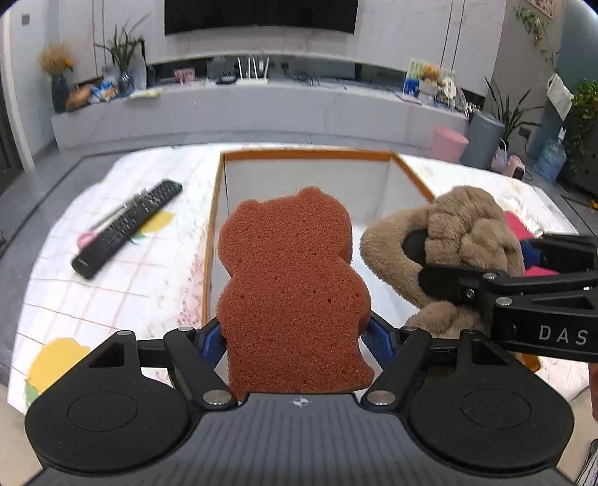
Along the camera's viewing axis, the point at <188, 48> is 139.2 centimetres out.
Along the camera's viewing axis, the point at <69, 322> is 23.6 centimetres out.
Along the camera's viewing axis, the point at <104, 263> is 30.1 centimetres out.
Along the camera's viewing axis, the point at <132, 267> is 30.5 centimetres out.
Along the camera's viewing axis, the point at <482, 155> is 149.9 centimetres out.
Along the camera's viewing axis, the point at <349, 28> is 128.1 centimetres out.
